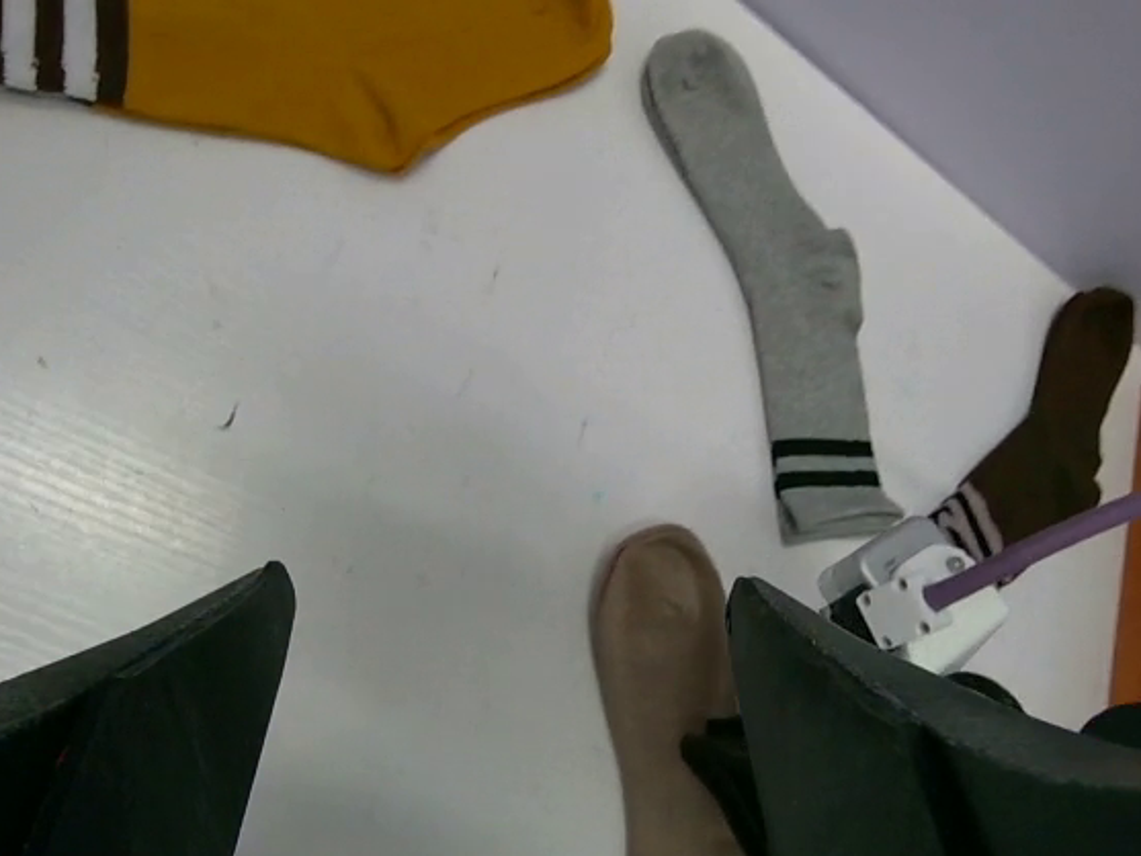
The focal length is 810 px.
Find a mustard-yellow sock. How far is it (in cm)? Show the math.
Pixel: (367, 82)
Endpoints: (7, 86), (564, 86)
Apparent size = 564 − 7 = 557 px
Physical size ≈ 25.2 cm
Distance from the camera = focal length × physical size ÷ apparent size = 810 × 25.2 ÷ 557 = 36.6 cm
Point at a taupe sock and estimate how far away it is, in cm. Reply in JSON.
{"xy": [658, 603], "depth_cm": 40.6}
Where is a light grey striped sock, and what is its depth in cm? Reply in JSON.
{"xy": [795, 265], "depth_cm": 47.6}
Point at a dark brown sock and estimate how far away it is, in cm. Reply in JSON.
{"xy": [1037, 480], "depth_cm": 55.1}
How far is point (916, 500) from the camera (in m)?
0.503
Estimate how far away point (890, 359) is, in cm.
51.2
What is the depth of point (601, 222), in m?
0.427
